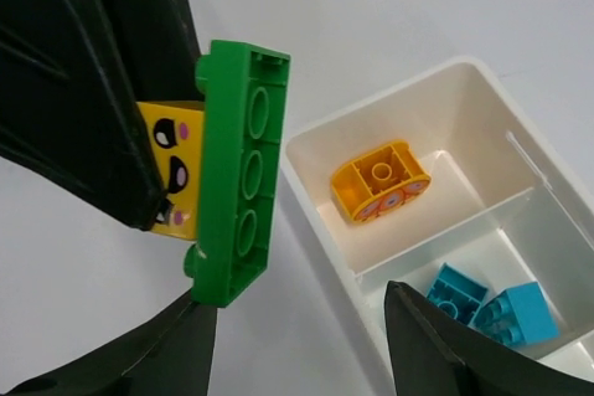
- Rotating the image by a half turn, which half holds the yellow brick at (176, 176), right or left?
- Right
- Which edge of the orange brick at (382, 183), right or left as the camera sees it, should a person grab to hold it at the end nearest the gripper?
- Left
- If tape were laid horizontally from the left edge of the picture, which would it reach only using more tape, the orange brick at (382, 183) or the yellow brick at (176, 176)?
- The orange brick
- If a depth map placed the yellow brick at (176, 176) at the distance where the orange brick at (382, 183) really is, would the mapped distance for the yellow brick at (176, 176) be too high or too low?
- Too high
